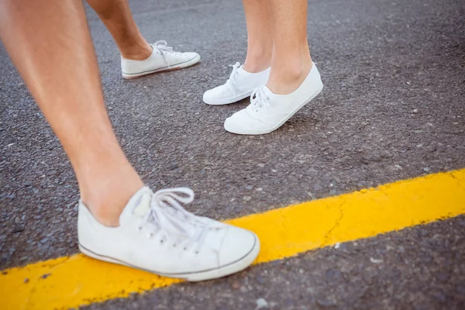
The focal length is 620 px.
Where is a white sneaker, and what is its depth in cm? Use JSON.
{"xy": [167, 238], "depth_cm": 92.1}
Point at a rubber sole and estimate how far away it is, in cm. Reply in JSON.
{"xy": [192, 275], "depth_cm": 90.9}
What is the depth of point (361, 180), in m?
1.091
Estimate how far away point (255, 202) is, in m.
1.062
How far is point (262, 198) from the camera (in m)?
1.072
